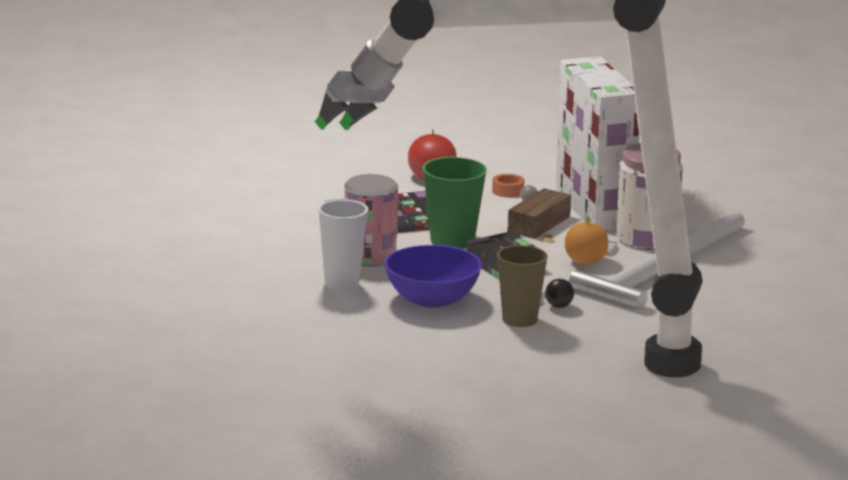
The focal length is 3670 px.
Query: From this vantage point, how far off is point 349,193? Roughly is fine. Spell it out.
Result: four hundred ninety-seven centimetres
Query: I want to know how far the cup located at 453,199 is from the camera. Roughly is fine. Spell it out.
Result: five hundred two centimetres
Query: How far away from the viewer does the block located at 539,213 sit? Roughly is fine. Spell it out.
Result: five hundred ten centimetres
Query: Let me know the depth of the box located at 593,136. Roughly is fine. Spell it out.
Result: five hundred ten centimetres
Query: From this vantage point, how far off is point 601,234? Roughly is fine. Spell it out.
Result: five hundred centimetres
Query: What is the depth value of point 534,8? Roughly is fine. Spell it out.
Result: four hundred fifty-six centimetres
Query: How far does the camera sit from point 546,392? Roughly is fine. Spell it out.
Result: four hundred sixty-four centimetres
